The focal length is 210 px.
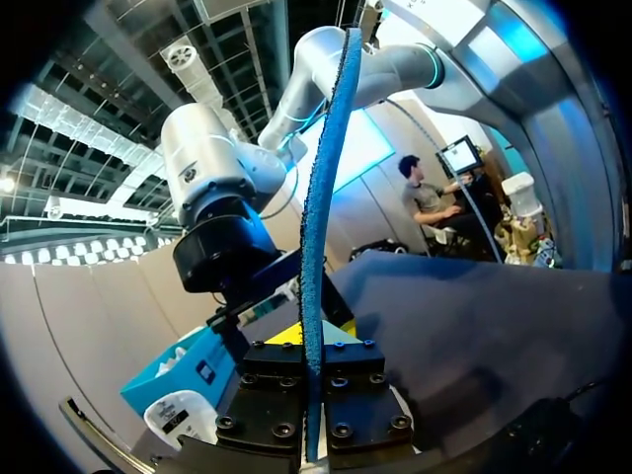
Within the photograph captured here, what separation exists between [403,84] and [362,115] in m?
1.462

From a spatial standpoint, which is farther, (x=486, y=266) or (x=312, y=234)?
(x=486, y=266)

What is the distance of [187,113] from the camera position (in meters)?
0.204

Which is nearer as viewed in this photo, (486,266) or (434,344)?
(434,344)

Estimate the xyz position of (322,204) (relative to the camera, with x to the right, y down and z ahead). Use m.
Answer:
(0.002, -0.011, 0.065)

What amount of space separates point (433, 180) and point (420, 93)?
6.761 feet

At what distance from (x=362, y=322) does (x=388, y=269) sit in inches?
9.83

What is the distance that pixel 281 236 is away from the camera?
234.1cm

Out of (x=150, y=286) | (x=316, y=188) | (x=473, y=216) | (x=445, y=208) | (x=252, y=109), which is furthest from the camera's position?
(x=252, y=109)

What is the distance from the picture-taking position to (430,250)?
6.071 feet

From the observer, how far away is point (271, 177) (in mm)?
310

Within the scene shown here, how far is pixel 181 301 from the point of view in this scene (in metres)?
2.110

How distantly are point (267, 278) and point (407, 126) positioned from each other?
2678mm

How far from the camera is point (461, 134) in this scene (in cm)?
197.7

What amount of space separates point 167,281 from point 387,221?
265.9 centimetres

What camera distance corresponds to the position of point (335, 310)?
0.562ft

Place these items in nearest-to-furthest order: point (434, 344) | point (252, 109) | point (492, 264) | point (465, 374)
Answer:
point (465, 374)
point (434, 344)
point (492, 264)
point (252, 109)

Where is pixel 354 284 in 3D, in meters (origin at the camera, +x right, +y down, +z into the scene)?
(0.130, 0.143, 0.671)

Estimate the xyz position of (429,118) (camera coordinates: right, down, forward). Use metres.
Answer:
(1.617, -1.733, 2.258)

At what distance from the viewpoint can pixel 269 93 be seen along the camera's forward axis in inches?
175.33

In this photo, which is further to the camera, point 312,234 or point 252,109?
point 252,109

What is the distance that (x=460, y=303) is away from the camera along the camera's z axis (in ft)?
0.871

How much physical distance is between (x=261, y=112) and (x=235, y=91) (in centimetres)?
118.7
